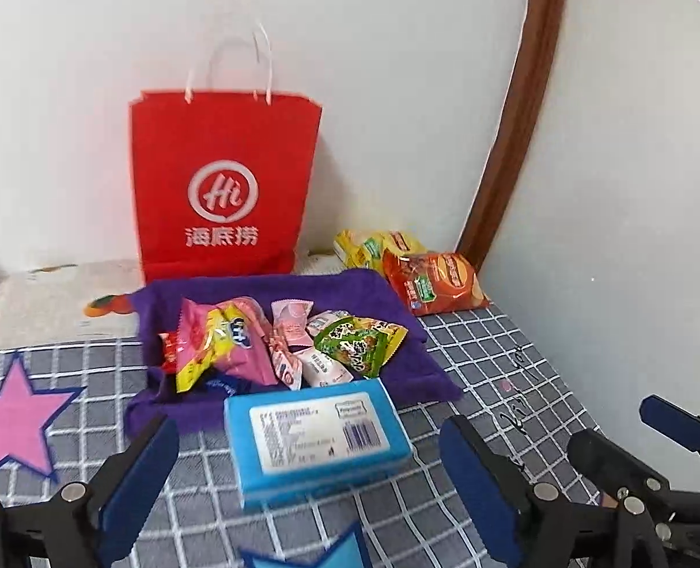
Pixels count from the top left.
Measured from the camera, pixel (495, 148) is 70 cm away.
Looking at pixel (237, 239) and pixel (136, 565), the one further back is pixel (237, 239).
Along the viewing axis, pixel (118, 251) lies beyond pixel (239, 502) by 23 cm.
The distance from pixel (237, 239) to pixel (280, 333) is 14 cm.
